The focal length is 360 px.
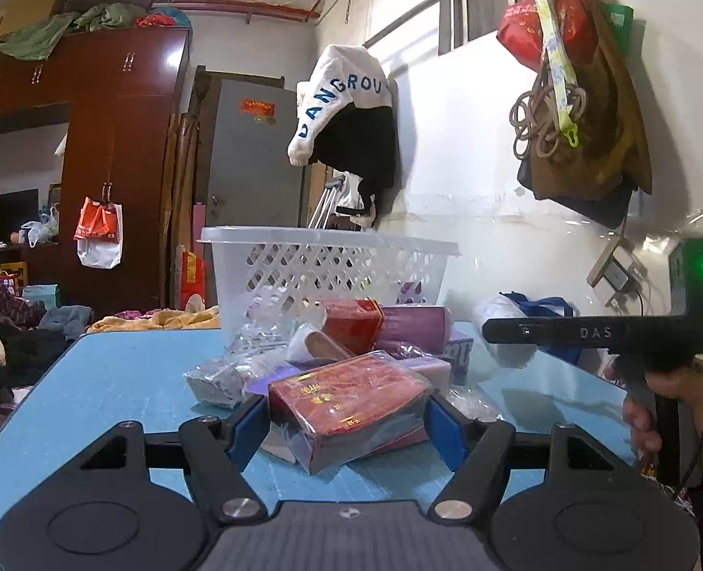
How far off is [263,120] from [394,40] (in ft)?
4.602

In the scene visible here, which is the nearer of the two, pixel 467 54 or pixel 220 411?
pixel 220 411

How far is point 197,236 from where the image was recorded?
99.85 inches

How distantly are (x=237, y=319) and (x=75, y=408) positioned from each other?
0.592 feet

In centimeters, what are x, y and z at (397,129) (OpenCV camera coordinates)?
(20.7, -70.1, 149.2)

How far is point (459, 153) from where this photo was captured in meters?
1.137

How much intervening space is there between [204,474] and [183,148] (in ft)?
9.296

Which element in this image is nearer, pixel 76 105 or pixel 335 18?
pixel 76 105

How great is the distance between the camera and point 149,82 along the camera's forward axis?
1881 millimetres

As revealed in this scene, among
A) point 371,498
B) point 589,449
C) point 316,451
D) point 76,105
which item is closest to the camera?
point 589,449

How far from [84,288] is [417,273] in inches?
95.17

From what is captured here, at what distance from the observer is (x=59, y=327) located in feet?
3.282

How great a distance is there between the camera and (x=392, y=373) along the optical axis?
0.481ft

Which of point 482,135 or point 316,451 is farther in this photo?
point 482,135

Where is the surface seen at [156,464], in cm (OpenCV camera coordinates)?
(-5.5, 4.9, 8.1)

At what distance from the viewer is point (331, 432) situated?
0.114 meters

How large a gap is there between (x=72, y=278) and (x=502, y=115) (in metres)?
2.547

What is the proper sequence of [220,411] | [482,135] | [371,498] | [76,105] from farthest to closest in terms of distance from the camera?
[76,105]
[482,135]
[220,411]
[371,498]

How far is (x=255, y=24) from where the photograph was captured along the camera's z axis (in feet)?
8.256

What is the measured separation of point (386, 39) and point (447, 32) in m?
0.519

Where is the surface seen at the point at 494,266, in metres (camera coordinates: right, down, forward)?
(0.418, -0.060, 0.996)

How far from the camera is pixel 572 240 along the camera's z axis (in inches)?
29.32

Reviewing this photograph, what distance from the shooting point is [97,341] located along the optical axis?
0.338 m
